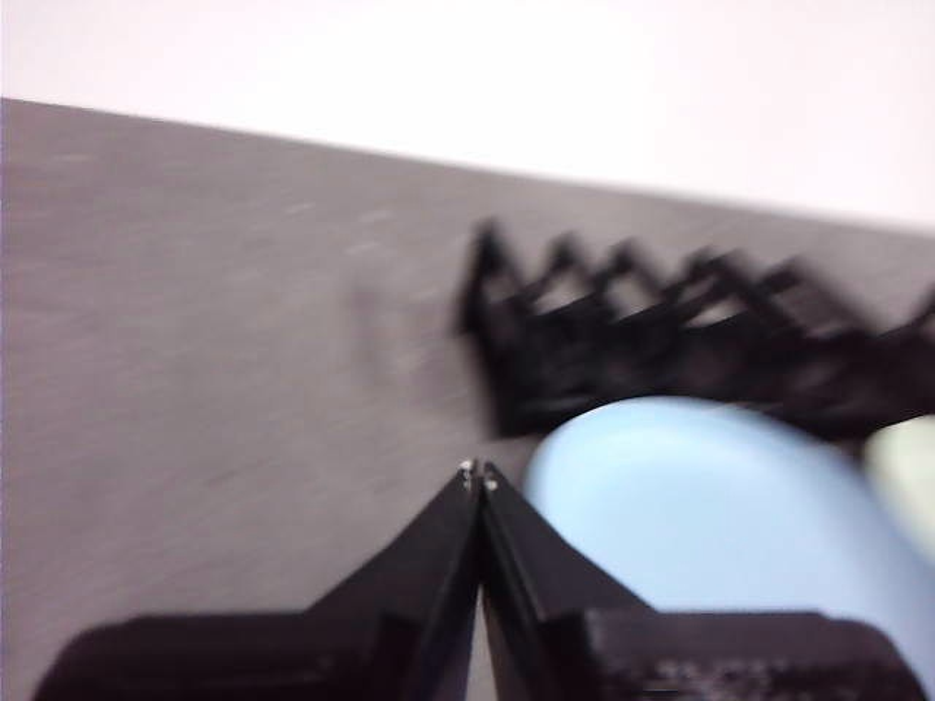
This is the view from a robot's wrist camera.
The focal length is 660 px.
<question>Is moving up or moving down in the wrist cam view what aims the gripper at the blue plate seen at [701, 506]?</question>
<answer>down</answer>
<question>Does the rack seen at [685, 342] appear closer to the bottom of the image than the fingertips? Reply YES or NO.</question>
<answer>NO</answer>
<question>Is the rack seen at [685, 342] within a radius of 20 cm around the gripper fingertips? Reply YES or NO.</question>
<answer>NO</answer>
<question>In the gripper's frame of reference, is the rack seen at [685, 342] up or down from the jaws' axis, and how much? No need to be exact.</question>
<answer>down: 7 cm</answer>
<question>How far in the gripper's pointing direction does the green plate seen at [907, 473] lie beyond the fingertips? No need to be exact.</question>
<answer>23 cm</answer>
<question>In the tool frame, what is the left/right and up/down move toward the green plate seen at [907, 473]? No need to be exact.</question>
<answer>right: 25 cm, down: 13 cm</answer>
